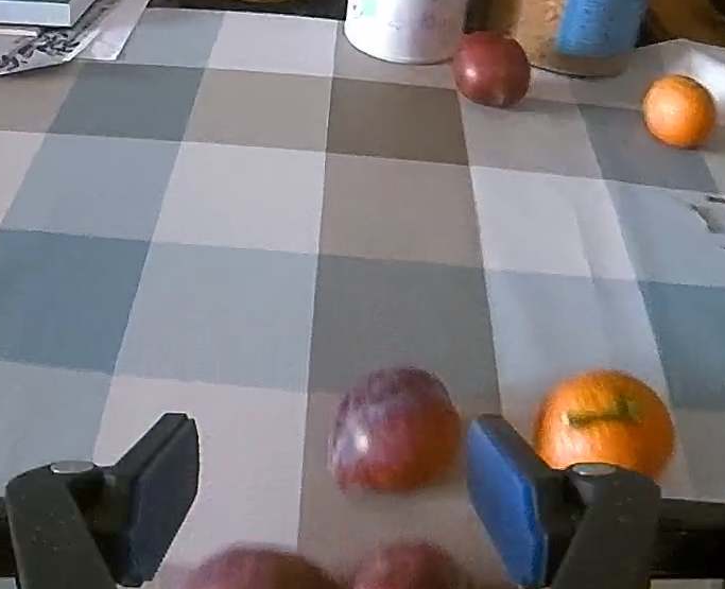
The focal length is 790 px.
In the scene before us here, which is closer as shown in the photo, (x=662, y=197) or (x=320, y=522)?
(x=320, y=522)

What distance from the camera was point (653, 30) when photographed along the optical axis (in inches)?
17.96

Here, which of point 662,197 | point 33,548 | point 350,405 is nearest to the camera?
point 33,548

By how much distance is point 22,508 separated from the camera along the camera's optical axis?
0.087 metres

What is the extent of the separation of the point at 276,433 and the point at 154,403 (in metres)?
0.040

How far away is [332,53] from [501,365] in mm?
210

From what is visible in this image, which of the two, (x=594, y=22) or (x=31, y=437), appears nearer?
(x=31, y=437)

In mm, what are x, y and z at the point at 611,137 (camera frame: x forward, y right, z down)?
(378, 125, -77)

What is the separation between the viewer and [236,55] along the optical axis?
1.290 feet

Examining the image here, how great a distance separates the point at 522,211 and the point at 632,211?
0.175 feet

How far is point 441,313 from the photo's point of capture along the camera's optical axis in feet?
0.936

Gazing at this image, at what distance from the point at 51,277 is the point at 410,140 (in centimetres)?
17.1

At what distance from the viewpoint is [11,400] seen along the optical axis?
23.8 cm

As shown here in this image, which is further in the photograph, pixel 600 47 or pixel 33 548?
pixel 600 47

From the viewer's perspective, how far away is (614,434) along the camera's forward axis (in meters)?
0.216

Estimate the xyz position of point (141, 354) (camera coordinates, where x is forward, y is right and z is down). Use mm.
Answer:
(258, -74, 21)

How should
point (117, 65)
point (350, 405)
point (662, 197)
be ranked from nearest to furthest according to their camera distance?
1. point (350, 405)
2. point (662, 197)
3. point (117, 65)

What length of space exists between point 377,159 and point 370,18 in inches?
3.78

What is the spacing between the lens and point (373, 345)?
0.273 m

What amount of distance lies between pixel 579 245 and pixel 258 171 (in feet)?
0.452

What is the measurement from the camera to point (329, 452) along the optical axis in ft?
0.757

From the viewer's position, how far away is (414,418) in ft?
0.712

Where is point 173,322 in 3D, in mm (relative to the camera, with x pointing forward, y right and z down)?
(269, -65, 10)
